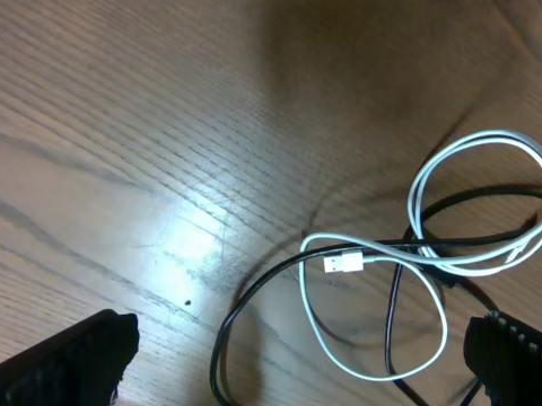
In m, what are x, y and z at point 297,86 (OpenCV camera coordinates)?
(0.016, -0.068, 0.213)

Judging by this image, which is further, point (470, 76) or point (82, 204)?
point (82, 204)

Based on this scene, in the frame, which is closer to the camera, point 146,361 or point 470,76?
point 470,76

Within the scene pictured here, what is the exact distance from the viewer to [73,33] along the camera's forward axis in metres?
0.211

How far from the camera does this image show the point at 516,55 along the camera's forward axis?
7.95 inches

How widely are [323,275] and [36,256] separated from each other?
189 mm

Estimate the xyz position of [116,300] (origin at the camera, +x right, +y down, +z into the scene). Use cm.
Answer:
(-10.5, 6.7, 26.1)

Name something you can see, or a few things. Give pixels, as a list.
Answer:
- black cable (230, 315)

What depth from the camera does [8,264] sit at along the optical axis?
255 mm

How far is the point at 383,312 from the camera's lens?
257 millimetres

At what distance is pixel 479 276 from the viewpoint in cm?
24.6

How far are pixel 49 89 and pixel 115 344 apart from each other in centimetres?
18.2

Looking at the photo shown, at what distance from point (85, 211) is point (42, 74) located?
82 mm

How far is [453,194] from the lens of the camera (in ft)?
0.750

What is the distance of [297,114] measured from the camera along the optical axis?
8.59 inches

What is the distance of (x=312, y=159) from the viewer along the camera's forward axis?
226 mm

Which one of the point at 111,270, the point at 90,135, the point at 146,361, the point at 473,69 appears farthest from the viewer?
the point at 146,361

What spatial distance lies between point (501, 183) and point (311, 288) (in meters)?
0.144
